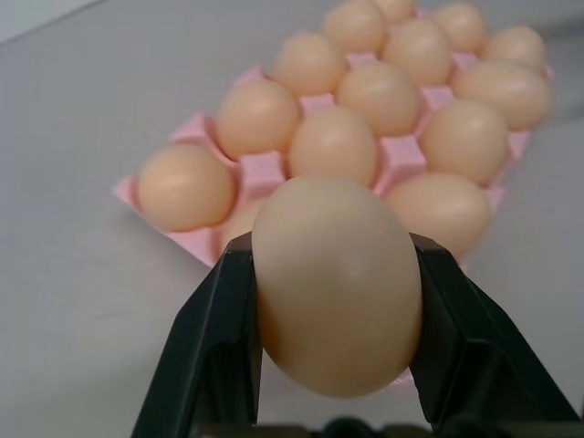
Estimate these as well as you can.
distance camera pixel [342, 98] I'd estimate 17.1 cm.
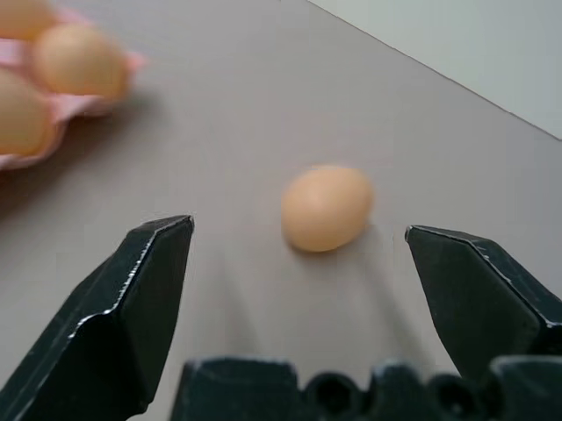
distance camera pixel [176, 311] I'd estimate 8.6 cm.
